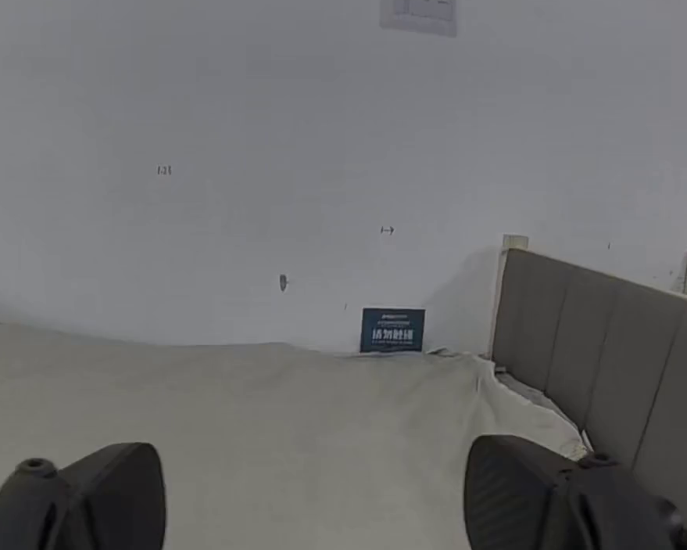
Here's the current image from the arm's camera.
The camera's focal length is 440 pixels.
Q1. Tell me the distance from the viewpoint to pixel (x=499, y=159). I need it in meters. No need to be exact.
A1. about 1.18 meters

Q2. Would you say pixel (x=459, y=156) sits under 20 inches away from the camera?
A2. no

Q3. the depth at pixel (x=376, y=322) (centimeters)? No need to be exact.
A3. about 123 centimeters

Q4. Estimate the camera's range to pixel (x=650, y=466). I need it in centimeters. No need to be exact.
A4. about 51 centimeters

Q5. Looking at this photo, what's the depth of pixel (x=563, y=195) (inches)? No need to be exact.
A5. about 48 inches

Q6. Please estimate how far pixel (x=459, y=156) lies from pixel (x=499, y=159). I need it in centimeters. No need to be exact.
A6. about 12 centimeters

